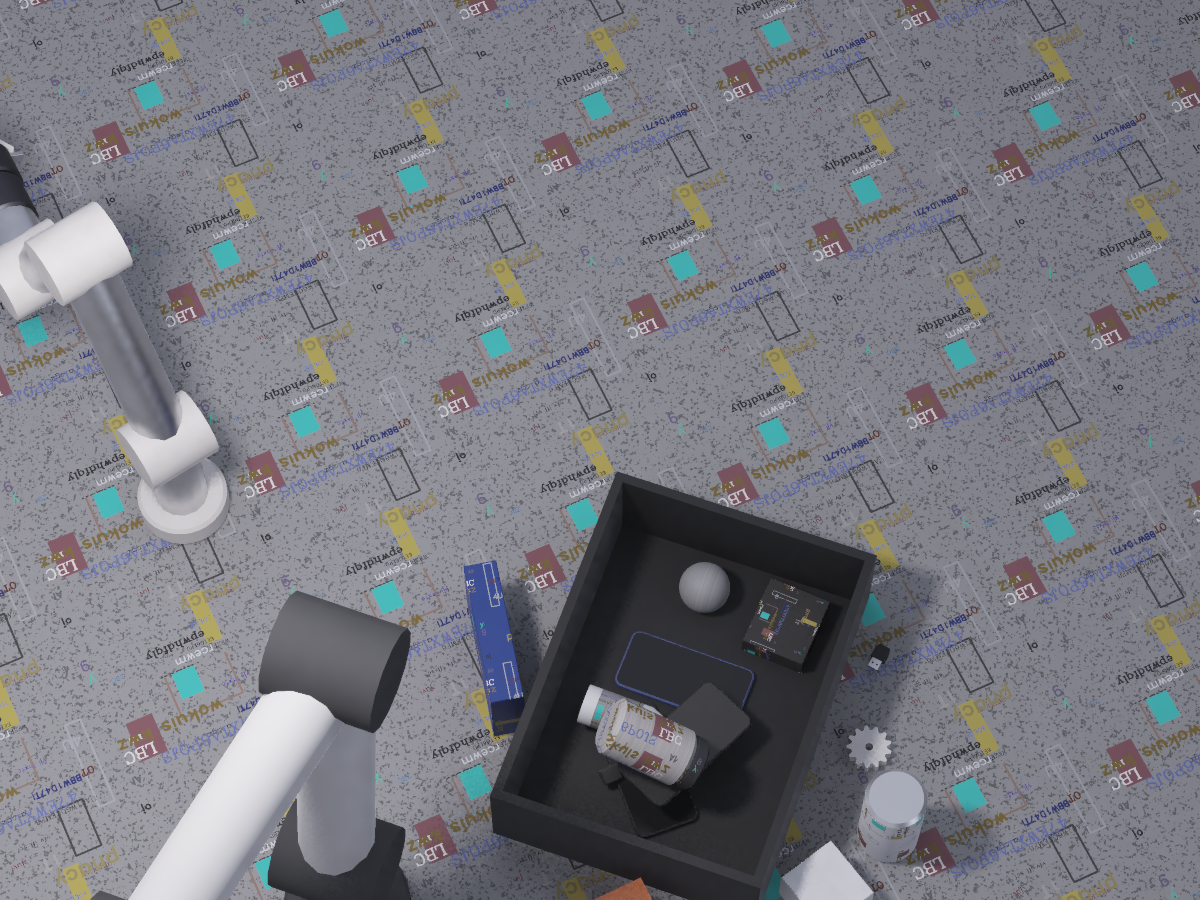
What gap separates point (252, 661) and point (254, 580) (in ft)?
0.320

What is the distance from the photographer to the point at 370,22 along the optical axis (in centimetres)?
402.5

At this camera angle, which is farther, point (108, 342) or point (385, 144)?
point (385, 144)

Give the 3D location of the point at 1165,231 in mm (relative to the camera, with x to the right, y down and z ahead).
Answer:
(667, -258, 3901)

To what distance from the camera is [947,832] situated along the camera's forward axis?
11.759 feet

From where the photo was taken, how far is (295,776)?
3.049 m

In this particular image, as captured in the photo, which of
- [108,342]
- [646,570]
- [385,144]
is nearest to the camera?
[108,342]

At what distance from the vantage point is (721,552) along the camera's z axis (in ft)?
12.159

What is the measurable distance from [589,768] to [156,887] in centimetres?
68.8

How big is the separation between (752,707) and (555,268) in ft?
1.946

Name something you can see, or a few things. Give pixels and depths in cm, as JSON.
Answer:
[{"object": "box", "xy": [785, 625], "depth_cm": 365.4}, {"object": "plug", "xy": [878, 656], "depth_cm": 366.2}]

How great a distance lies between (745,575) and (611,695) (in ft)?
0.748

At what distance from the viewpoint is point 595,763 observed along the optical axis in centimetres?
361.5

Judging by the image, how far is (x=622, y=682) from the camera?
11.964ft

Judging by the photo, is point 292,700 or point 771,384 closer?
point 292,700

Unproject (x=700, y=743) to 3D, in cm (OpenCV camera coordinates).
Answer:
(10.7, 31.2, 351.0)

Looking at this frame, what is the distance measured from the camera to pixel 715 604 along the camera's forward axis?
365.5 cm

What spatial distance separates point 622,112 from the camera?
3971 millimetres
